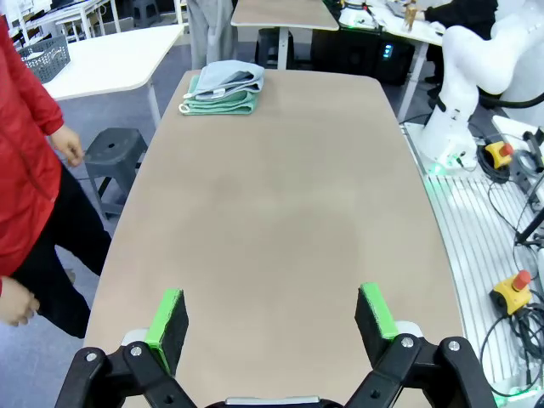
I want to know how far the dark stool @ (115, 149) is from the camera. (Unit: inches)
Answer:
approximately 51.8 in
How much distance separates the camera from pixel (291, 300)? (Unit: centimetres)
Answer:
approximately 44.5 cm
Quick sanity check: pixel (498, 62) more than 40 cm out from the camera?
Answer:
yes
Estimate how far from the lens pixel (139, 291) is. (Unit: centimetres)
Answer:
approximately 44.4 cm
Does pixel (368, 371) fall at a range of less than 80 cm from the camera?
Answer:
yes
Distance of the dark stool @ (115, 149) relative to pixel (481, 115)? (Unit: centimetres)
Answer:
approximately 302.0 cm
